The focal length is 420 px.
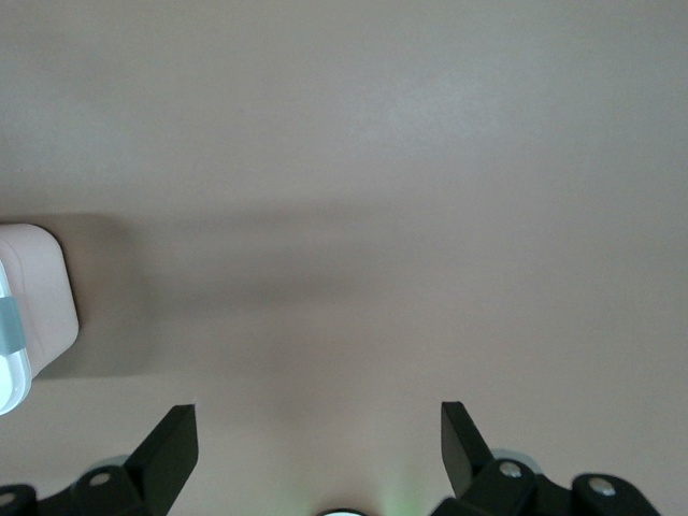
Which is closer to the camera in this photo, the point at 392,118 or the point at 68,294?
the point at 392,118

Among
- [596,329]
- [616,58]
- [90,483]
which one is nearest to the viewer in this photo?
[90,483]

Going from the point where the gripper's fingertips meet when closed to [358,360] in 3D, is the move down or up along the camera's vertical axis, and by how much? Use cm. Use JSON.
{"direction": "down", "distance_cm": 9.0}

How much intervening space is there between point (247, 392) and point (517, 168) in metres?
0.507

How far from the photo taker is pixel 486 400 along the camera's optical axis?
62.6 cm

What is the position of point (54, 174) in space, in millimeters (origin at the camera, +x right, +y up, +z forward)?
(-405, 118, 571)

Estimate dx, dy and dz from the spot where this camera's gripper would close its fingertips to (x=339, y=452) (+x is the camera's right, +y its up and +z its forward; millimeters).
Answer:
(-1, -247, 497)

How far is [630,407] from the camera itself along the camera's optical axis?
2.027 ft

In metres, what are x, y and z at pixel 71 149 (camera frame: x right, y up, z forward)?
(-0.375, 0.150, 0.561)

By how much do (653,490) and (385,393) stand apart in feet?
1.489

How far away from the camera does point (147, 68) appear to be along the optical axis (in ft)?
1.743

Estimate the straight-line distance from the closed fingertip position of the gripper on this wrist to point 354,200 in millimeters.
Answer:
421

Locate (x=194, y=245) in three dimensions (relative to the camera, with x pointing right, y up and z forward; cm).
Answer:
(-21.5, 2.0, 58.7)

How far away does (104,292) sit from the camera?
0.611 meters

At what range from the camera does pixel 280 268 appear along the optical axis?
589 mm

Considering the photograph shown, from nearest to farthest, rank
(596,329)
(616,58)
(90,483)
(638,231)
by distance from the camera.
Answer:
(90,483) → (616,58) → (638,231) → (596,329)

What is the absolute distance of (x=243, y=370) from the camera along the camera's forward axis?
0.632 meters

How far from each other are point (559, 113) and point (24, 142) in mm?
710

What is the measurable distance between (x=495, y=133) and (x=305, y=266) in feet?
1.003

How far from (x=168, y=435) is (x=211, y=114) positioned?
49.4 cm

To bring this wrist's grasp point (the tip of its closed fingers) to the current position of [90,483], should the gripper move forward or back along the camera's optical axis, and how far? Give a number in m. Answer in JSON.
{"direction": "back", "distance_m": 0.061}

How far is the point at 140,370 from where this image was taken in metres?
0.640

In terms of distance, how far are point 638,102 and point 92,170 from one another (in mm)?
718

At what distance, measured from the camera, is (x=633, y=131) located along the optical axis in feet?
1.713

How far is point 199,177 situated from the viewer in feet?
1.847

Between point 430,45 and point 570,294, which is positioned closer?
point 430,45

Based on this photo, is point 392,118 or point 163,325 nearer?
point 392,118
